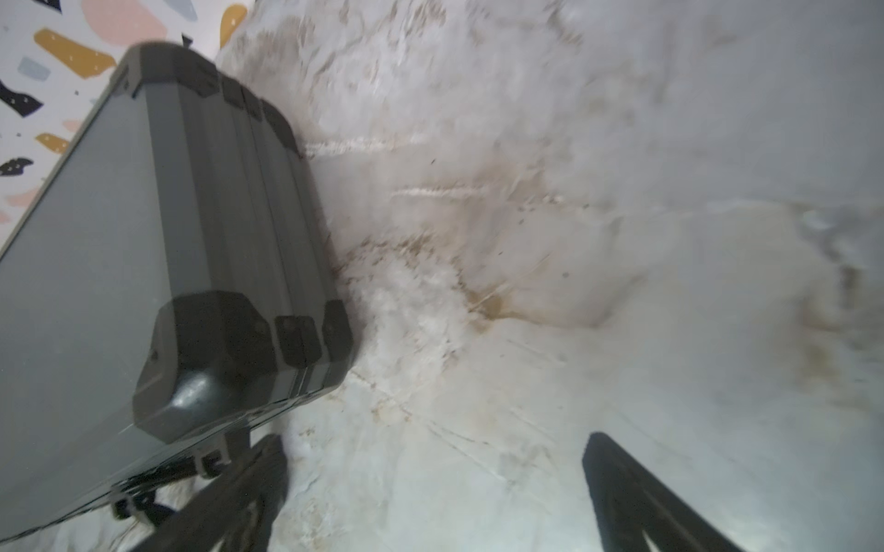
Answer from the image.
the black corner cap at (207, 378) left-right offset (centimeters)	left by 9
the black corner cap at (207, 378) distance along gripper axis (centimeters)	3
